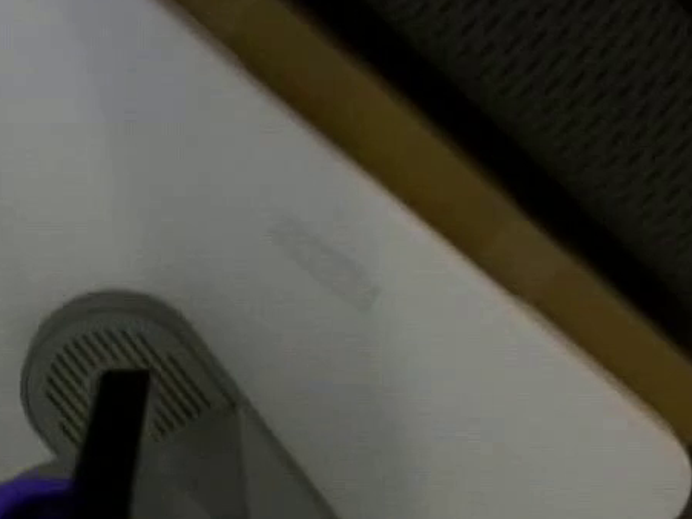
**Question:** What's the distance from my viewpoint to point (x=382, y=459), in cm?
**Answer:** 71.9 centimetres

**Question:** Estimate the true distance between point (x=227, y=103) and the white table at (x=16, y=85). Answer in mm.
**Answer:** 116 millimetres

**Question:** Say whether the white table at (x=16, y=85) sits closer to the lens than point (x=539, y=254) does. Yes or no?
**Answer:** yes

